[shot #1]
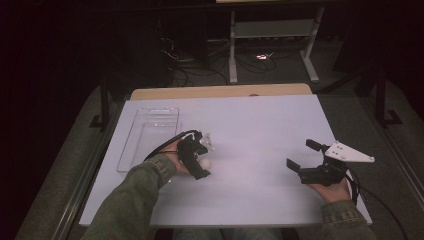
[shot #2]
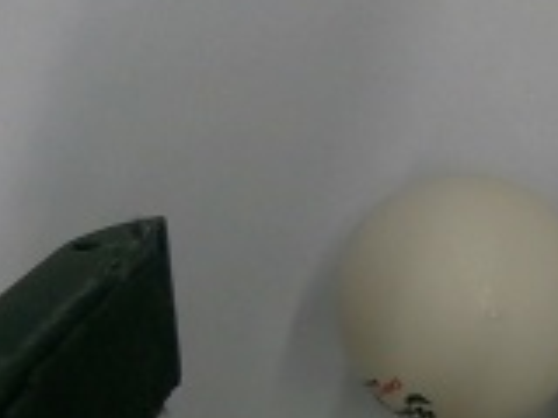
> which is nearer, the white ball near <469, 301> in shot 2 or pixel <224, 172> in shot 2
the white ball near <469, 301> in shot 2
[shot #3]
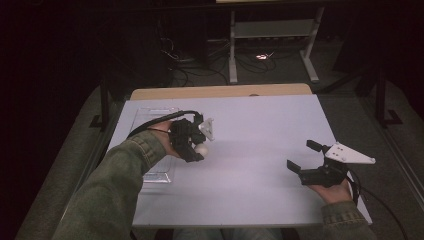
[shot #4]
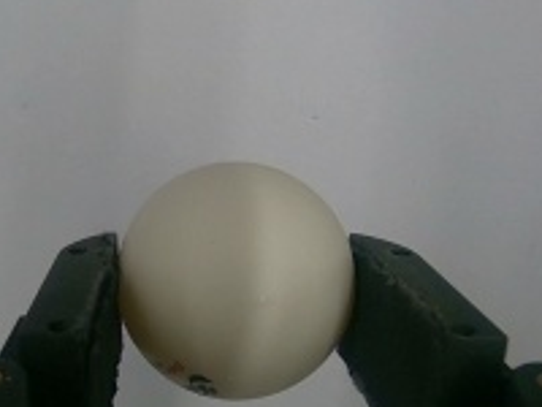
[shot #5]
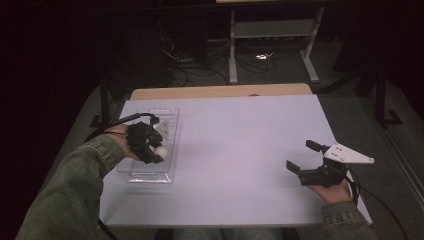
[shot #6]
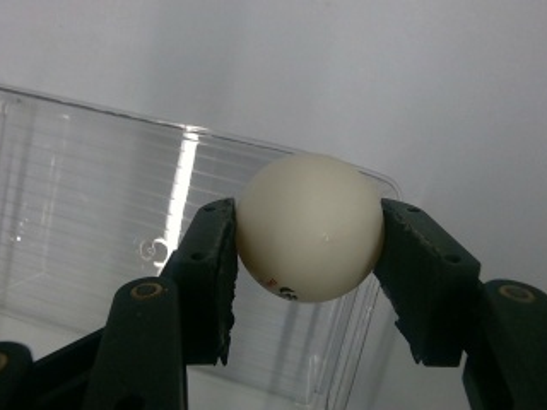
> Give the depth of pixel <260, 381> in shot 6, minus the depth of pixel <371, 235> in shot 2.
0.133 m
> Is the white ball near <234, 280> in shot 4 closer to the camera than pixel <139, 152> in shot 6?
yes
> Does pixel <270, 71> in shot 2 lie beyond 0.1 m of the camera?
yes
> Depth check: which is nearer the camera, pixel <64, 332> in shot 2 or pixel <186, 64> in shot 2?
pixel <64, 332> in shot 2
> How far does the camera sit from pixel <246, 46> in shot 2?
0.156 m
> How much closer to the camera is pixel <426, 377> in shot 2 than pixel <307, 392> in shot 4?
0.141 m
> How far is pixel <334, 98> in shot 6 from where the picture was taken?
0.221 m
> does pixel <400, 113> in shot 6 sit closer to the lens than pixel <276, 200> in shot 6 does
no
